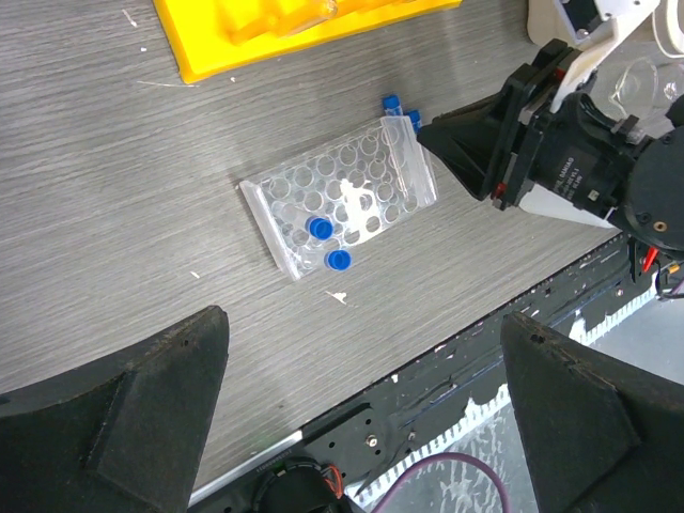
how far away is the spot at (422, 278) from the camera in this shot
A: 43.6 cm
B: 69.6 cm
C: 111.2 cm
A
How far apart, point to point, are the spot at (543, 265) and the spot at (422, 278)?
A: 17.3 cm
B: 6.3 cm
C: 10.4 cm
A
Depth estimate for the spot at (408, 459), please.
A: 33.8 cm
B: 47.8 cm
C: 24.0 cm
B
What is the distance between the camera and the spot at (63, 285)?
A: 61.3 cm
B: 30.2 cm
B
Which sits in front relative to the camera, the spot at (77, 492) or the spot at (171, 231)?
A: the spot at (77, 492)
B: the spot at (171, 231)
A
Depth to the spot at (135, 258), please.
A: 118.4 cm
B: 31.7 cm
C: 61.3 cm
B
